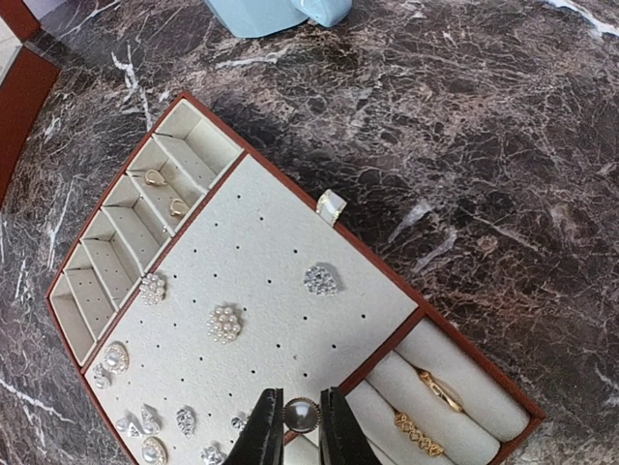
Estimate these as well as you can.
Input: Compute the depth of the surface at (551, 339) in camera coordinates. (Unit: m)
Output: 0.101 m
Input: quick check: the surface at (378, 58) or the surface at (531, 153) closer to cam?
Output: The surface at (531, 153)
Input: Tell me if the surface at (235, 393) is beyond 0.06 m from the camera. Reply YES or NO.
Output: YES
Input: Is the camera closer to the surface at (38, 200) than to the surface at (158, 348)? Reply YES or NO.
Output: NO
Input: In three-dimensional space, how far apart are the surface at (235, 393) and the surface at (471, 196)? (Unit: m)
Output: 0.122 m
Input: Can you tell how far the surface at (471, 196) is from the camera? (Unit: m)
Output: 0.123 m
